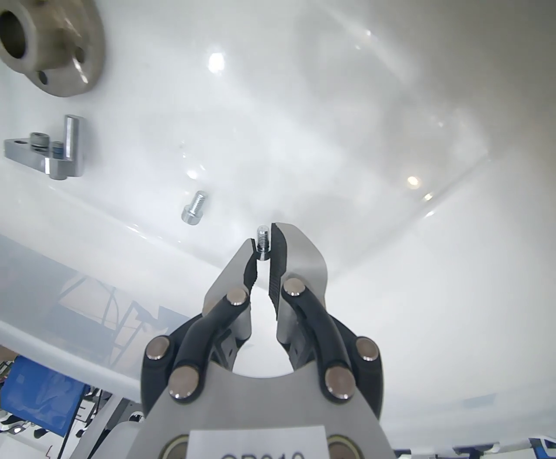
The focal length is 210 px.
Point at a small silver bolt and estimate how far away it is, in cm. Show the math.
Location: (263, 237)
Edge pixels: (263, 225), (263, 261)
Size in the image = 261 - 225 = 36 px
Actual size ≈ 2.1 cm
Depth = focal length × actual size / size in the image = 210 × 2.1 / 36 = 12.2 cm
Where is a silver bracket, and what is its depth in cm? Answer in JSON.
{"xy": [47, 152], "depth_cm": 11.7}
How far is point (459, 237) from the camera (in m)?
0.128
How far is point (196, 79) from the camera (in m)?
0.095
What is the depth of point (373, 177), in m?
0.112
